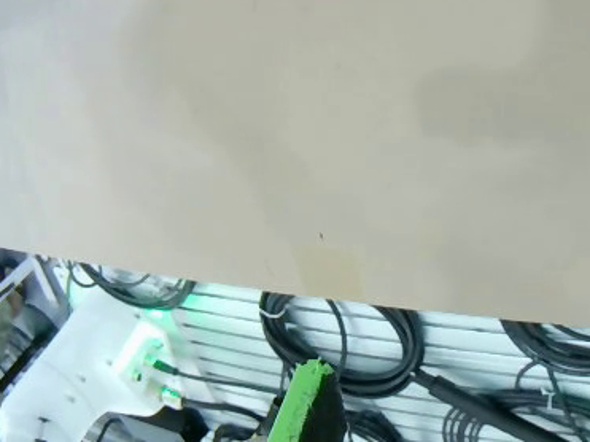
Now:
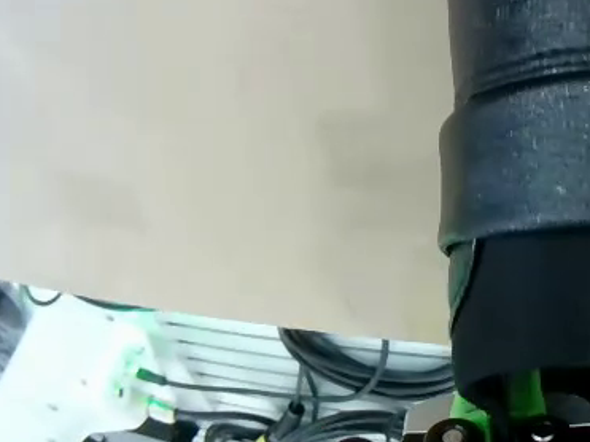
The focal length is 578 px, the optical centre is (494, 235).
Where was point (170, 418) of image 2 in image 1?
[178, 405]
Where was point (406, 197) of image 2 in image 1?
[287, 184]
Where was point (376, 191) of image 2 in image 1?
[270, 180]
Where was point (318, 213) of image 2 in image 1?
[242, 196]
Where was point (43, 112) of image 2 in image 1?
[91, 128]
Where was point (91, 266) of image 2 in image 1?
[115, 239]
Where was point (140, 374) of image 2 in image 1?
[157, 364]
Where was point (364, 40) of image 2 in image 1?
[254, 88]
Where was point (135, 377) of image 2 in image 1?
[153, 367]
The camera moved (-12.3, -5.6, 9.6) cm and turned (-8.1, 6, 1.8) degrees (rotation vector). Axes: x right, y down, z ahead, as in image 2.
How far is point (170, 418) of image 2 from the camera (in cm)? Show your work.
In image 1: (178, 405)
Lens distortion: too large to triangulate
Estimated depth ≈ 53.9 cm
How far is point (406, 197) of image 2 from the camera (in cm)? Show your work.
In image 1: (287, 184)
Lens distortion: too large to triangulate
Estimated depth ≈ 20.3 cm
